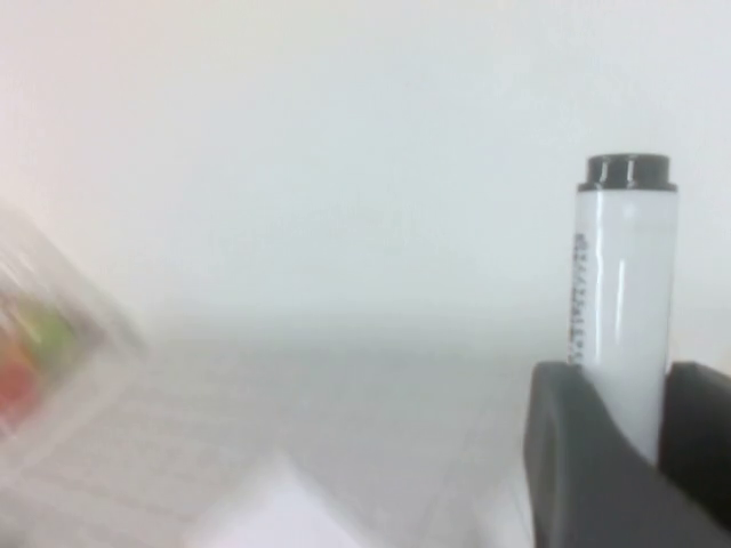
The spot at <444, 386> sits 25.9 inches from the camera.
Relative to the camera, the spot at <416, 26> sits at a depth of 20.2 inches.
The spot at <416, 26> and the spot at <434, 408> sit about 13.0 inches from each other.
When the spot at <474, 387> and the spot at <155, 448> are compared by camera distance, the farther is the spot at <155, 448>.
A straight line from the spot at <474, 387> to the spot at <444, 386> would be 1.3 inches long.
